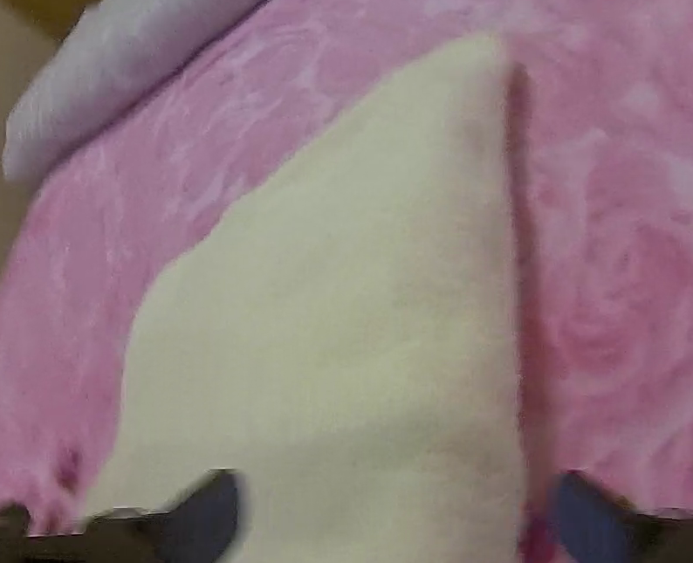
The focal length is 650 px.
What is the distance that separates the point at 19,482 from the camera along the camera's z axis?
578mm

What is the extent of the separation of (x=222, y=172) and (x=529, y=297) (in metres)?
0.41

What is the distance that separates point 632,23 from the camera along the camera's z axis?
31.6 centimetres

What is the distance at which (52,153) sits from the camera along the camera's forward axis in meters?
1.13

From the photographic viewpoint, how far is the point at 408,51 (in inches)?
18.78

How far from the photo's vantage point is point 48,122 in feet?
3.56

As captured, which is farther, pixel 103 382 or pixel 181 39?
pixel 181 39

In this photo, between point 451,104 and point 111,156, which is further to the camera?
point 111,156

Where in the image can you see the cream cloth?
(359, 314)

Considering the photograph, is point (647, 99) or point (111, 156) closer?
point (647, 99)

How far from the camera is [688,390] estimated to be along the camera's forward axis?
7.79 inches

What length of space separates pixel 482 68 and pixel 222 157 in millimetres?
341

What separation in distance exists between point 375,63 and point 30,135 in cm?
87.3

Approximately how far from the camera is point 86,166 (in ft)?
3.48

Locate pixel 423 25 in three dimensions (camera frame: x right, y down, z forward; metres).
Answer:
(0.058, -0.204, 0.485)

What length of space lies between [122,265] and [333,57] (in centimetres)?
31.1

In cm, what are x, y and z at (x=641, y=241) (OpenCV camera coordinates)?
(12.0, -1.8, 24.4)

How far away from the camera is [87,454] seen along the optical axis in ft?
1.63
